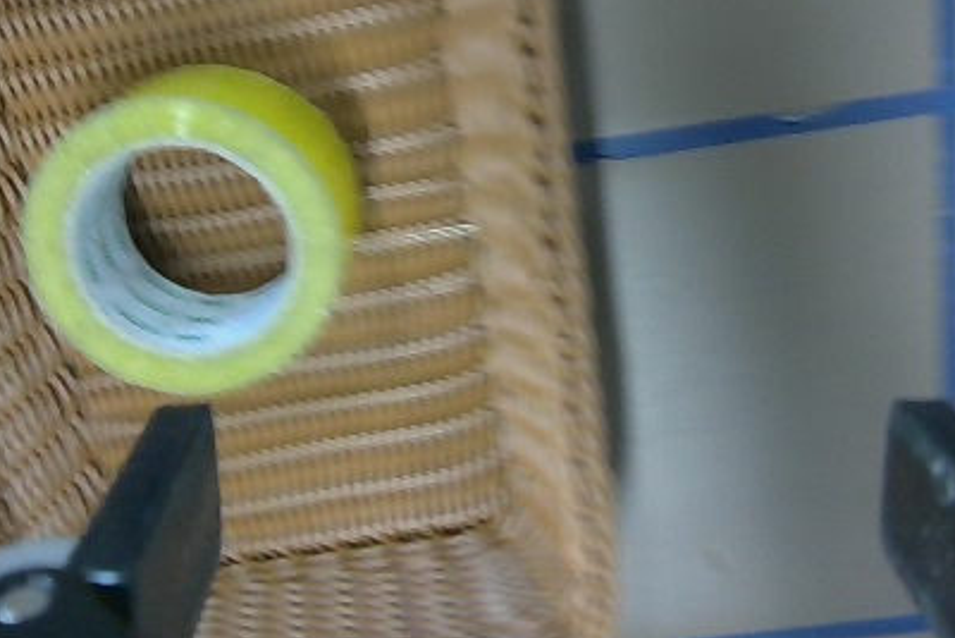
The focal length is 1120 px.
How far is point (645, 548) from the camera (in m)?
0.487
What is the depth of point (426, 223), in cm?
43.8
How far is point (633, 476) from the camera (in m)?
0.476
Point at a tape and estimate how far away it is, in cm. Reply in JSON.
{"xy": [165, 335], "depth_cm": 40.7}
